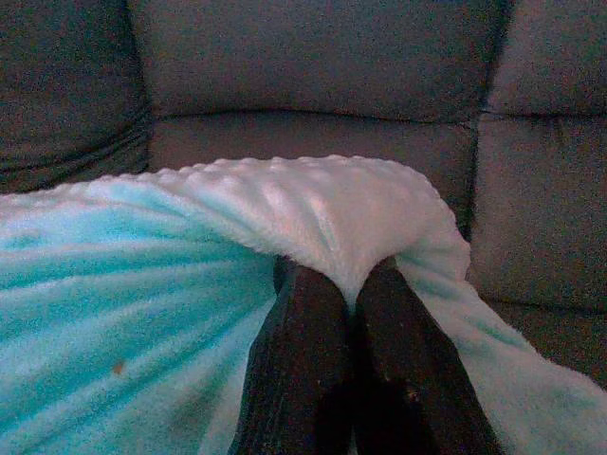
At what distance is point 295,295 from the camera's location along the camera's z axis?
2.73 inches

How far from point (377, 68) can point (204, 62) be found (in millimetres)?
234

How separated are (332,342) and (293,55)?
49.4 cm

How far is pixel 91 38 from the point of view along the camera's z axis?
1.757 ft

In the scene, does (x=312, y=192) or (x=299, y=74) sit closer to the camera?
(x=312, y=192)

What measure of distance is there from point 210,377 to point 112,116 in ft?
2.010

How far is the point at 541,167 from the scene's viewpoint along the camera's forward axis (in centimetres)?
51.2

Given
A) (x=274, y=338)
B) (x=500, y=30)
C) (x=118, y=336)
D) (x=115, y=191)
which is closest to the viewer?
(x=274, y=338)

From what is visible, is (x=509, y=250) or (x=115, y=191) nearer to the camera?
(x=115, y=191)

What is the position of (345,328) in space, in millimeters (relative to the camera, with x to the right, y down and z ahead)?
(7, 19, 69)

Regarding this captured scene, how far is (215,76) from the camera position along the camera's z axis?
0.535 meters

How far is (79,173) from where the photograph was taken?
62.3cm

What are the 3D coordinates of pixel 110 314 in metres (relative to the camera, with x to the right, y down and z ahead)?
(-0.046, 0.021, 0.092)

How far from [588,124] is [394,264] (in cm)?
54.8

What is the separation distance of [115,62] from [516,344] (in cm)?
62.5

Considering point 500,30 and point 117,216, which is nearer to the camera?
point 117,216

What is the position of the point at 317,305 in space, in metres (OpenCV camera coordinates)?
(0.002, 0.015, 0.069)

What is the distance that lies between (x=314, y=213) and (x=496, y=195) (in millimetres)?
526

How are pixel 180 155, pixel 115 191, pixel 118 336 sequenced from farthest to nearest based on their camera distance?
pixel 180 155 > pixel 115 191 > pixel 118 336

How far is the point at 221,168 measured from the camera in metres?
0.123

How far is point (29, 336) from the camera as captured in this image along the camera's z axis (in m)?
0.084

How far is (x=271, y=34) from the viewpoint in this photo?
489 millimetres

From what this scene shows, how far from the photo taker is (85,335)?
8.7cm
